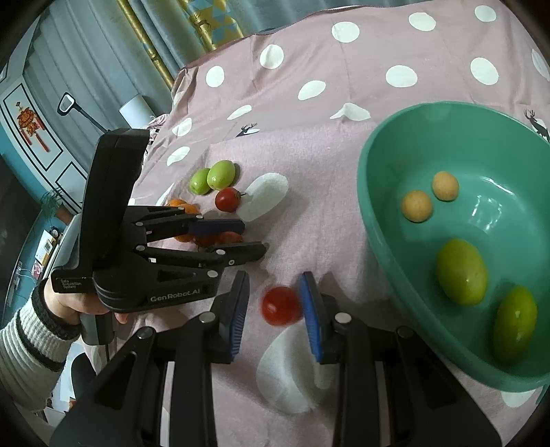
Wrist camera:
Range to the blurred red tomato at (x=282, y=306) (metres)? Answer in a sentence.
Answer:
The depth of the blurred red tomato at (x=282, y=306) is 0.122m.
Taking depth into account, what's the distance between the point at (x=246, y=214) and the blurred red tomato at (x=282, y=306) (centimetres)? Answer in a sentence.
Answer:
A straight line from the point at (x=246, y=214) to the blurred red tomato at (x=282, y=306) would be 13.6cm long.
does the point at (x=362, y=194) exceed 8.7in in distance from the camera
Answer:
No
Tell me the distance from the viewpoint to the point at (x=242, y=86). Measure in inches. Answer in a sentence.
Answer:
The point at (x=242, y=86) sits 19.1in from the camera.
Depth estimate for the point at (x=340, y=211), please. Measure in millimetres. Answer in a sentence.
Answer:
Along the camera's viewing axis, the point at (x=340, y=211) is 160mm out.
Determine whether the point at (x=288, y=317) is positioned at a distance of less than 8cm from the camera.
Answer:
No
